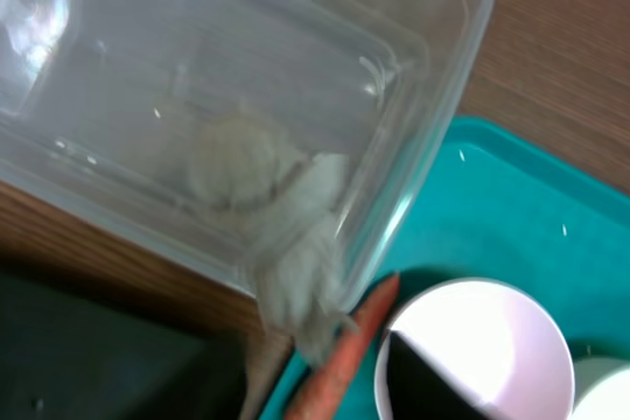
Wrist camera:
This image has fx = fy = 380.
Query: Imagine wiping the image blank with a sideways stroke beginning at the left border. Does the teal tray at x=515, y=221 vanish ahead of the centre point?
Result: no
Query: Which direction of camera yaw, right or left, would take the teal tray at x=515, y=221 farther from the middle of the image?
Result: left
